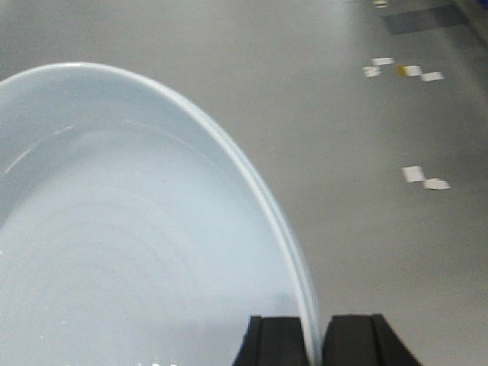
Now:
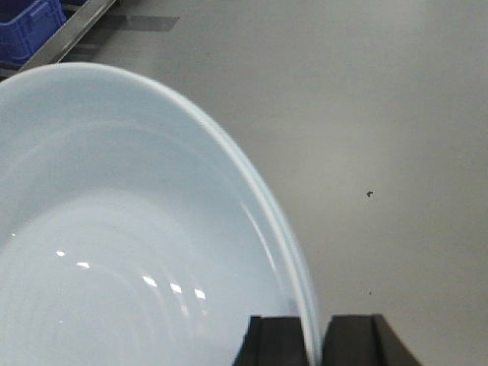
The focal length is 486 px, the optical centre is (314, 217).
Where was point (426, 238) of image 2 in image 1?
[399, 247]
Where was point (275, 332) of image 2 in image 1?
on the gripper
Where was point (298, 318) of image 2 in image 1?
on the gripper
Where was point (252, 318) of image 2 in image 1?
on the gripper
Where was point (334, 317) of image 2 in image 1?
on the gripper
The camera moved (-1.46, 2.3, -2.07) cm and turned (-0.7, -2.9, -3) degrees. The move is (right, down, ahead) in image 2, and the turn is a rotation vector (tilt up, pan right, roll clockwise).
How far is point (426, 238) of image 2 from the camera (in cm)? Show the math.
Same point in image 1: (399, 247)
Lens distortion: small
Corrected for the turn = (399, 247) rotated by (0.7, 2.9, 3) degrees = (423, 246)
Disparity in y = 246 − 238 = 8 px, too small to triangulate
Depth ≈ 143.1 cm
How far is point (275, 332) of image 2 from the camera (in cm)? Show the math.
Same point in image 1: it moves with the camera, so can't triangulate
Depth ≈ 10.2 cm
